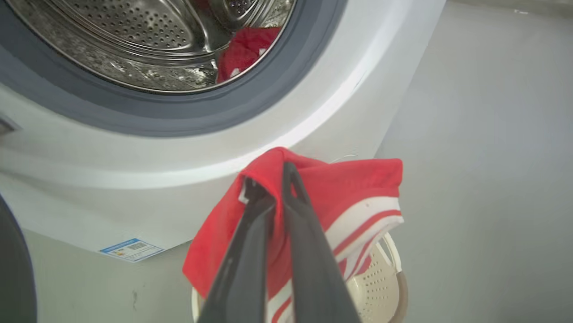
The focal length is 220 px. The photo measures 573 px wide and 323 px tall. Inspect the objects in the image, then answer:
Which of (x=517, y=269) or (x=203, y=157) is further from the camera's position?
(x=517, y=269)

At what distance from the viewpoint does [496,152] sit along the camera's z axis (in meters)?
0.607

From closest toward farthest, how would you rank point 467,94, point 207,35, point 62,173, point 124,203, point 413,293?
1. point 62,173
2. point 124,203
3. point 413,293
4. point 207,35
5. point 467,94

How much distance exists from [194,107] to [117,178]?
140 millimetres

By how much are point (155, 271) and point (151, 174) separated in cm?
32.6

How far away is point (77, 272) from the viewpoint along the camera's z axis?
0.505 m

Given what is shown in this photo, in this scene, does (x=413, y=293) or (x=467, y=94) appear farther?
(x=467, y=94)

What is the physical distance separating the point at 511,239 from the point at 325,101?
1.810 ft

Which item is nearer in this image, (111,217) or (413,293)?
(111,217)

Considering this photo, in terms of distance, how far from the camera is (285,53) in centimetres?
30.4

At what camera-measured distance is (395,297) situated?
0.336 metres

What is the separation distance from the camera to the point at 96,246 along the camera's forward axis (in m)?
0.391

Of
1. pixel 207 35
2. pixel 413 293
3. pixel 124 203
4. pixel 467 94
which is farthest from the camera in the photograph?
pixel 467 94

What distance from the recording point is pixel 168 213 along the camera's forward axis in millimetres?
385

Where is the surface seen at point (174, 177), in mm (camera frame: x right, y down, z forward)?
(-166, 33, 330)

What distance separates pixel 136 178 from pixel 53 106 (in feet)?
0.421

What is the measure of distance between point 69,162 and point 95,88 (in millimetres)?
101

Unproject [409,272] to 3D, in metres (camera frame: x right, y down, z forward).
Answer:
(0.265, 0.250, 0.460)

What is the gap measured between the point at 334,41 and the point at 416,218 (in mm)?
468

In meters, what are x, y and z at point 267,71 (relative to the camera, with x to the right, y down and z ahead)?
(-0.025, -0.123, 0.320)

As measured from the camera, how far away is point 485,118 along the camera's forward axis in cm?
68.2

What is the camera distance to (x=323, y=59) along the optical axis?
0.277 metres

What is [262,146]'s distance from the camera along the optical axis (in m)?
0.355
